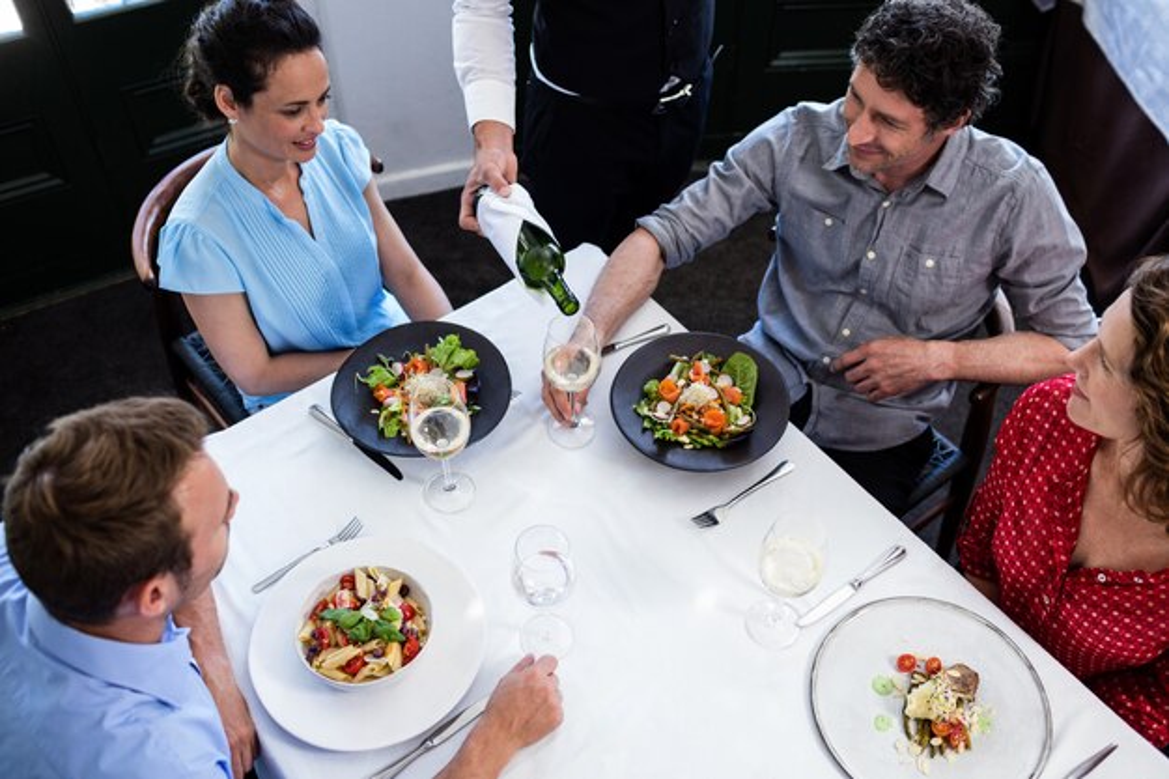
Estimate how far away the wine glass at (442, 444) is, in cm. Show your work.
Edge pixels: (433, 369), (449, 513)
Real size across the line of sight ≈ 24.0 cm
Size in pixels = √((449 - 433)² + (513 - 369)²) = 145 px
Focal length ≈ 970 px
Depth = focal length × real size / size in pixels = 970 × 24.0 / 145 = 160.6 cm
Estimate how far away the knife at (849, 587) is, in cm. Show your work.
Edge pixels: (798, 628), (905, 546)
Real size across the line of sight ≈ 20.6 cm
Size in pixels = √((905 - 798)² + (628 - 546)²) = 135 px
Depth = focal length × real size / size in pixels = 970 × 20.6 / 135 = 148.0 cm
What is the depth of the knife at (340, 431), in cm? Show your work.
Edge pixels: (309, 407), (403, 478)
Real size across the line of sight ≈ 20.4 cm
Size in pixels = √((403 - 309)² + (478 - 407)²) = 118 px
Depth = focal length × real size / size in pixels = 970 × 20.4 / 118 = 167.7 cm
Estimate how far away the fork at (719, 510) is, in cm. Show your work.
Edge pixels: (696, 525), (794, 464)
Real size across the line of sight ≈ 19.2 cm
Size in pixels = √((794 - 696)² + (525 - 464)²) = 115 px
Depth = focal length × real size / size in pixels = 970 × 19.2 / 115 = 161.9 cm
